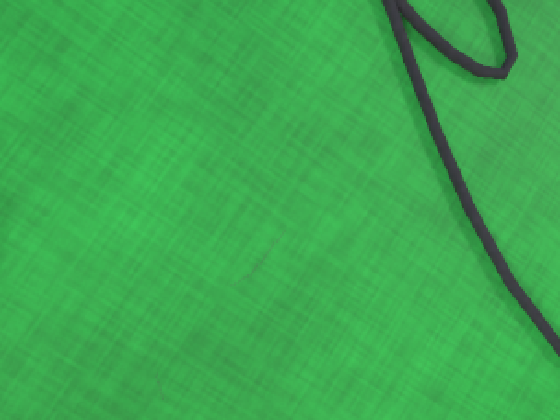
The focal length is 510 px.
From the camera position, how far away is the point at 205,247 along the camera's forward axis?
0.17m

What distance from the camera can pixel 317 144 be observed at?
180 mm

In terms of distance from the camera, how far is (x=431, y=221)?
0.18 m

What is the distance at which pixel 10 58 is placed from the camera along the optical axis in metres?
0.17
